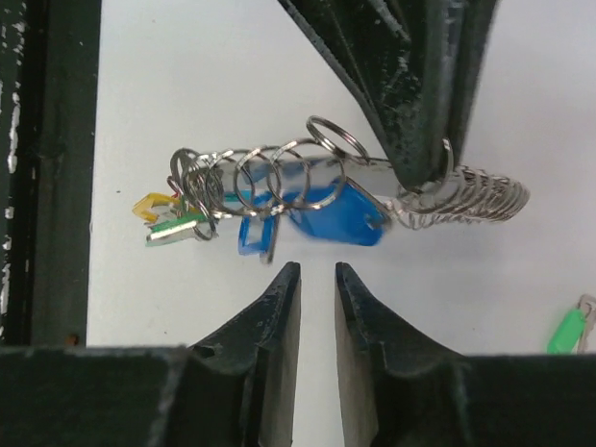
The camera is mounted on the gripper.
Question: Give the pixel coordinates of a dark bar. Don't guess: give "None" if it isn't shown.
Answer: (7, 186)

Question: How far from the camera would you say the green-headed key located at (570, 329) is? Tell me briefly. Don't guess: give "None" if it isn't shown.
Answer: About 12.4 inches from the camera.

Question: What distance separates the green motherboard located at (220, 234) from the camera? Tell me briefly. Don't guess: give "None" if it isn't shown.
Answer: None

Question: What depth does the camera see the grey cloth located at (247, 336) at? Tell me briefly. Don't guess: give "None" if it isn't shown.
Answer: None

